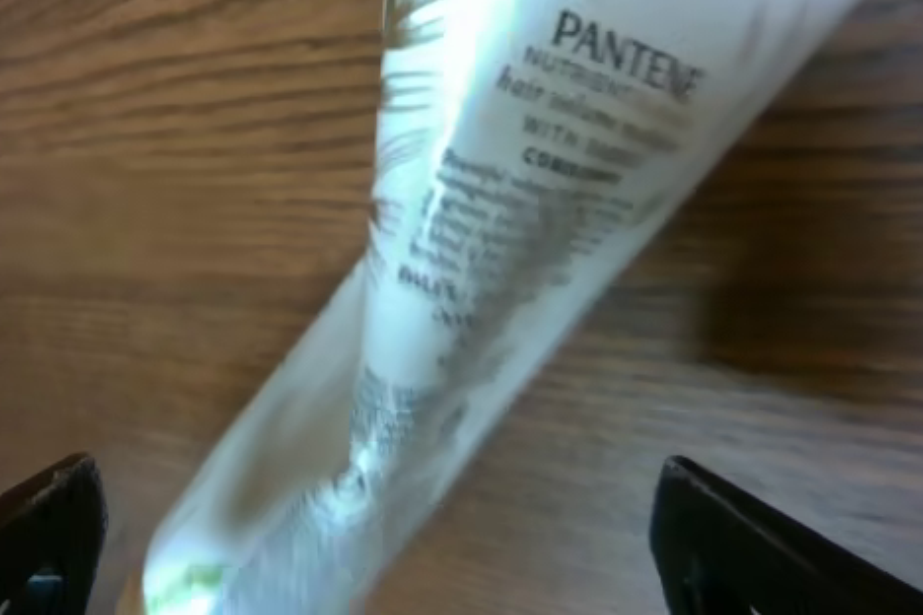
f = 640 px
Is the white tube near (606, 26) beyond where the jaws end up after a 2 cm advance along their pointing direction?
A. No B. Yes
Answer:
A.
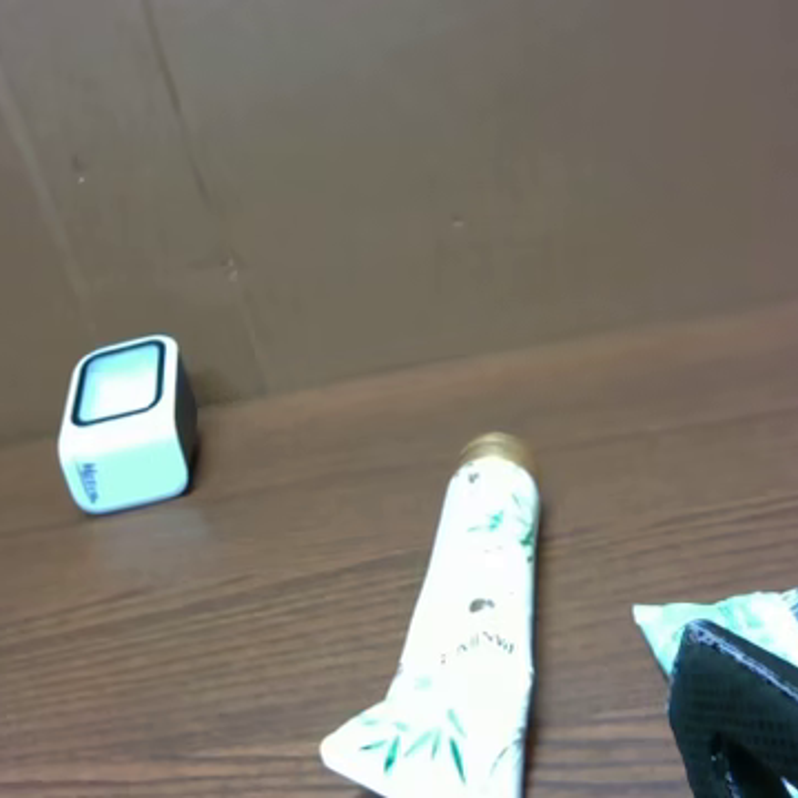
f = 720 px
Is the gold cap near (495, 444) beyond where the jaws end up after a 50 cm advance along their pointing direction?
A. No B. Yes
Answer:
A.
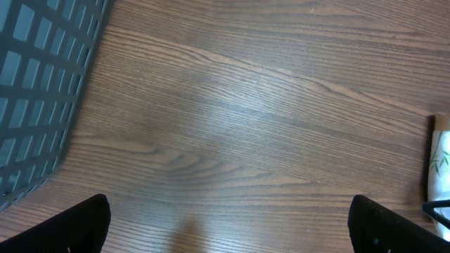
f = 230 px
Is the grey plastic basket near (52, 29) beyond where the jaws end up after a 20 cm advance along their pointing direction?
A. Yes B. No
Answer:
B.
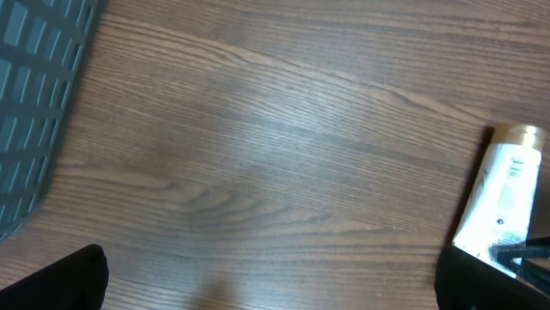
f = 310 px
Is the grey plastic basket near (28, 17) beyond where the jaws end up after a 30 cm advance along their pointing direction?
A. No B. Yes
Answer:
A.
